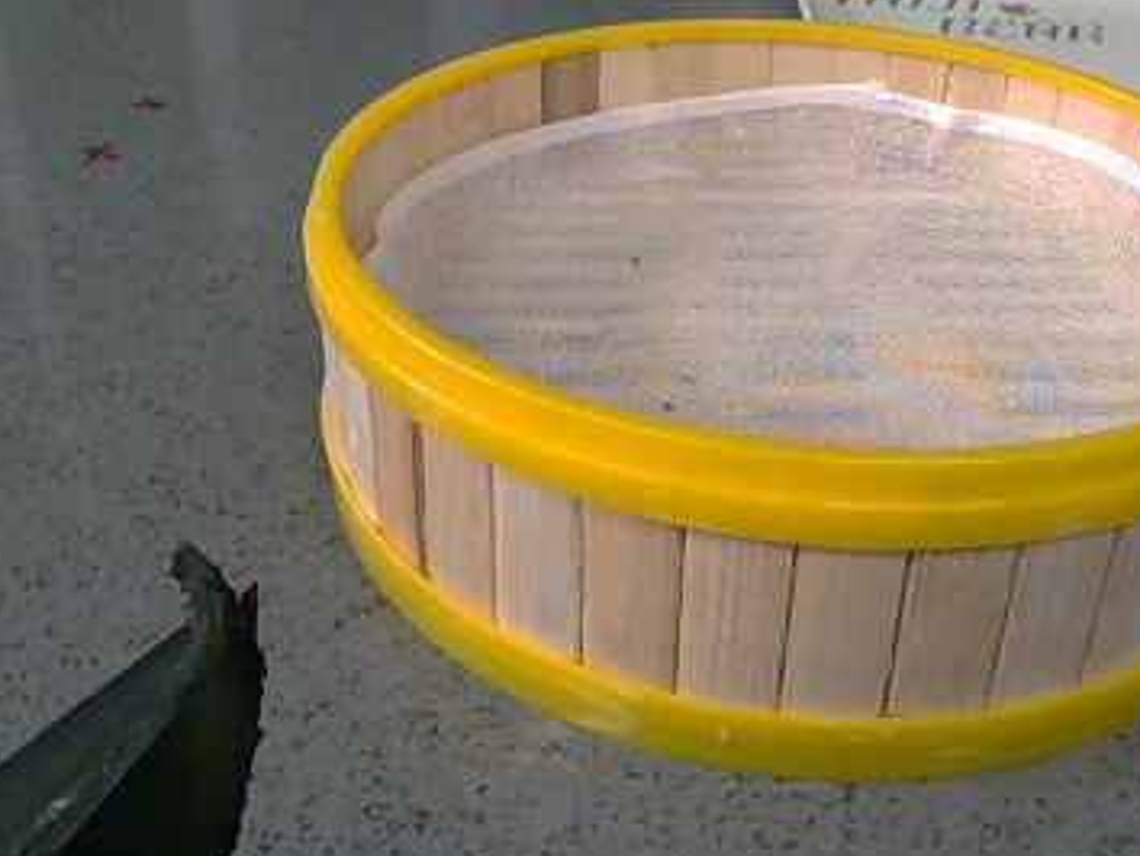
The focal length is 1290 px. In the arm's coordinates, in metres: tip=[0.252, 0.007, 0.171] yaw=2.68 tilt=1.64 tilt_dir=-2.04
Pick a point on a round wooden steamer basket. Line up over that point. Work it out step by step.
Round wooden steamer basket: at (816, 551)
Where the gripper would land: below the image
Gap right in the image ~ 0.015 m
Gap up in the image ~ 0.082 m
Image right, in the arm's axes = (cos(yaw), sin(yaw)) = (cos(2.68), sin(2.68)) = (-0.895, 0.445)
Image up, in the arm's axes = (-sin(yaw), cos(yaw)) = (-0.445, -0.895)
Move = gap right * image right + gap up * image up = 0.015 * (-0.895, 0.445) + 0.082 * (-0.445, -0.895) = (-0.050, -0.067) m
Goal = tip + move = (0.252, 0.007) + (-0.050, -0.067) = (0.202, -0.060) m
Length of the move = sqrt((-0.050)**2 + (-0.067)**2) = 0.084 m
Lined up to begin with (within 0.02 m)? 0.084 >= 0.02, so no
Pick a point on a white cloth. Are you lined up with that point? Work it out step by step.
White cloth: at (816, 268)
Where the gripper would land: below the image
Gap right in the image ~ 0.031 m
Gap up in the image ~ 0.220 m
Image right, in the arm's axes = (cos(yaw), sin(yaw)) = (cos(2.68), sin(2.68)) = (-0.895, 0.445)
Image up, in the arm's axes = (-sin(yaw), cos(yaw)) = (-0.445, -0.895)
Move = gap right * image right + gap up * image up = 0.031 * (-0.895, 0.445) + 0.220 * (-0.445, -0.895) = (-0.126, -0.183) m
Goal = tip + move = (0.252, 0.007) + (-0.126, -0.183) = (0.126, -0.176) m
Length of the move = sqrt((-0.126)**2 + (-0.183)**2) = 0.222 m
Lined up (within 0.02 m)? 0.222 >= 0.02, so no
